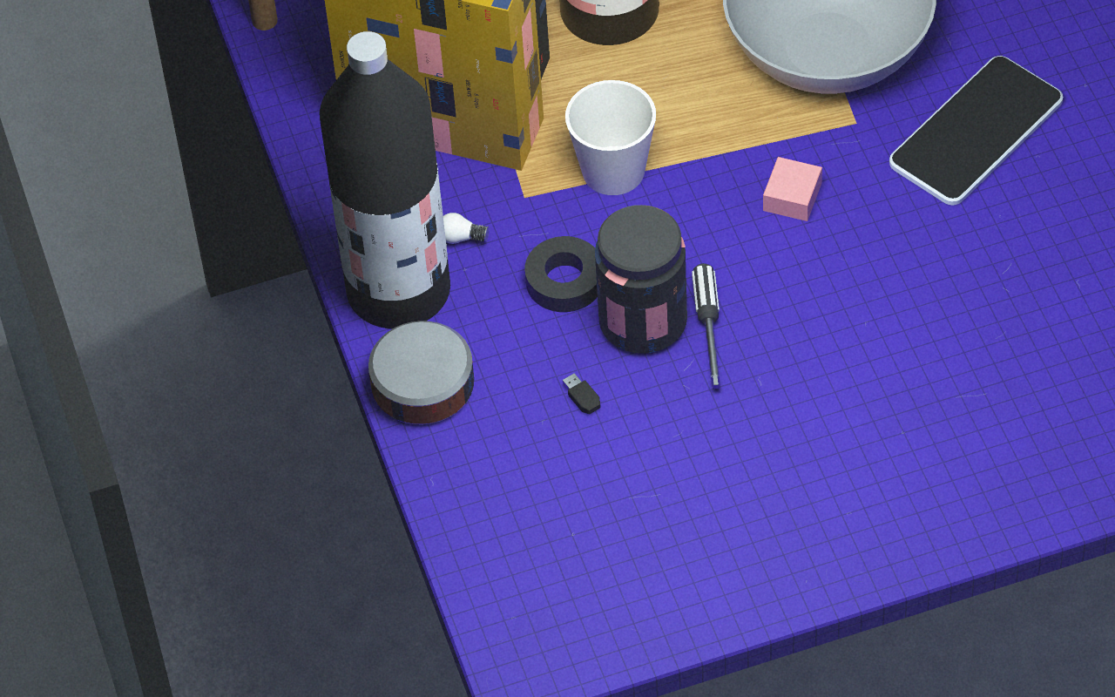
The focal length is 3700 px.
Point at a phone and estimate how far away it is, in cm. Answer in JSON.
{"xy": [976, 130], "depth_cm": 316.9}
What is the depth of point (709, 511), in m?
2.96
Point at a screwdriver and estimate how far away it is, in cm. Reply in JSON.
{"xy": [707, 312], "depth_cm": 305.8}
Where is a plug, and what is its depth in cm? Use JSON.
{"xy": [582, 394], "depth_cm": 302.6}
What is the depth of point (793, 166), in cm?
313.7
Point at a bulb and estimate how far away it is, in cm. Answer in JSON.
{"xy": [462, 229], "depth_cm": 311.6}
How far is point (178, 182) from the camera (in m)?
4.36
